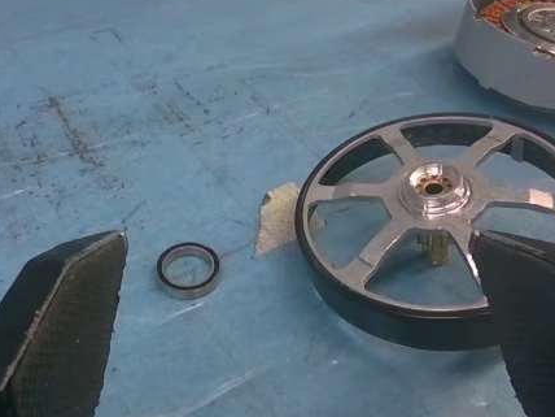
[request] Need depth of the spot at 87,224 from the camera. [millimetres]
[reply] Estimated at 175 mm.
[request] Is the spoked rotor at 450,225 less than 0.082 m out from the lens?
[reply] no
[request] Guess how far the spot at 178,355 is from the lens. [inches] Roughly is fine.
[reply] Roughly 6 in from the viewpoint.
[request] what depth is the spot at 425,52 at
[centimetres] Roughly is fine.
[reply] 28 cm, roughly.
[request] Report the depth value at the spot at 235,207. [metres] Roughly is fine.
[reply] Estimated at 0.18 m.
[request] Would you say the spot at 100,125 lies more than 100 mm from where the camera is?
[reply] yes
